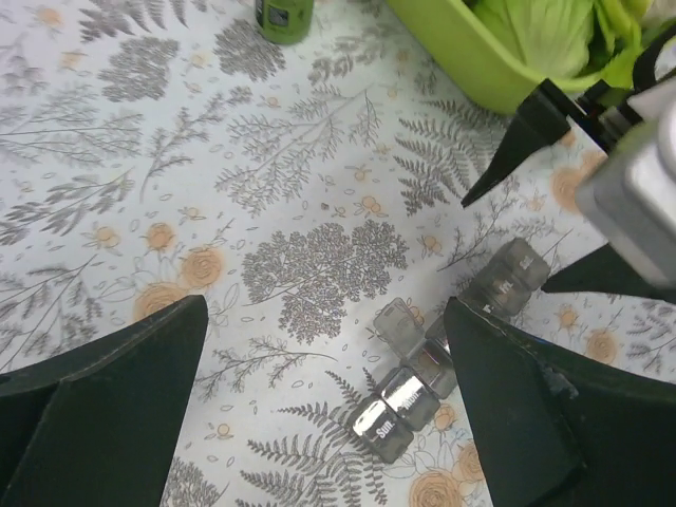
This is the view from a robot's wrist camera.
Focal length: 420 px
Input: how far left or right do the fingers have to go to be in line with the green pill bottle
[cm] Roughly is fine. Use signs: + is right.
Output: -4
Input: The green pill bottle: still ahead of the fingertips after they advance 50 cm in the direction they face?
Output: no
